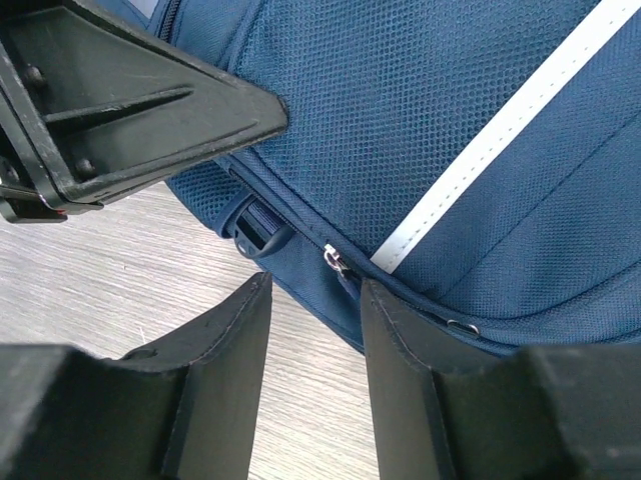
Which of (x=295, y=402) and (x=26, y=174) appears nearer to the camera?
(x=26, y=174)

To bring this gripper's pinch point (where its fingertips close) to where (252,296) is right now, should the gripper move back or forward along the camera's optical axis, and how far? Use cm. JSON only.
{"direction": "back", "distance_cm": 3.2}

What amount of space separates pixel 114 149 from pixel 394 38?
101 millimetres

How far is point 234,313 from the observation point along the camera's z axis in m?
0.103

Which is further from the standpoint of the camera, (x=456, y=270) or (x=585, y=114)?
(x=456, y=270)

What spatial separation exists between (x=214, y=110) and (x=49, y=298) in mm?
350

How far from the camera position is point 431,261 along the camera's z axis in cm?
13.6

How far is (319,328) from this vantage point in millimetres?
254

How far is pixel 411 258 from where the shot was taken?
138 mm

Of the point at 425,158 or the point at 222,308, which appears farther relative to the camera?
the point at 425,158

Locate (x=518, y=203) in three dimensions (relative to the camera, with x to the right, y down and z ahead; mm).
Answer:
(60, -11, 119)

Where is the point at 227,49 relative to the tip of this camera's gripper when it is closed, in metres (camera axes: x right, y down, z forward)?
(-0.036, -0.096, 0.010)

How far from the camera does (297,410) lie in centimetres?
25.8

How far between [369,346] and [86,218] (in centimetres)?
34.2

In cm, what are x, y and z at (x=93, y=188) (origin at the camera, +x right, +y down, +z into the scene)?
(-7.0, -1.6, 11.9)

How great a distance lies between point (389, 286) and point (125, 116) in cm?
10.9

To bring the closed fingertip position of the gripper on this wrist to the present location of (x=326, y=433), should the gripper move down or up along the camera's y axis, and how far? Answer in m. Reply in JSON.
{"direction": "down", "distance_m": 0.106}

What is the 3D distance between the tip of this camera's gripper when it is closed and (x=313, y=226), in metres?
0.023

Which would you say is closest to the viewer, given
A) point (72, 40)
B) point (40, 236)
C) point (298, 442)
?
point (72, 40)

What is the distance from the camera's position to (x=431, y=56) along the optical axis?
12.5 cm

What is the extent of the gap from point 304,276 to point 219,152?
0.081 metres

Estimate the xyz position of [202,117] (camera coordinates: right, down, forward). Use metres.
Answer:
(-0.043, -0.044, 0.141)

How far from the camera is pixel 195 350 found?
7.8 cm

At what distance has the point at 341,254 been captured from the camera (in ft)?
0.494

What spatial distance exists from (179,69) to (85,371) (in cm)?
12.7

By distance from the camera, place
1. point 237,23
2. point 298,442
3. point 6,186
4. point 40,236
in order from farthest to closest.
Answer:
point 40,236
point 298,442
point 237,23
point 6,186

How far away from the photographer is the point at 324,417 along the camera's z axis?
250 millimetres
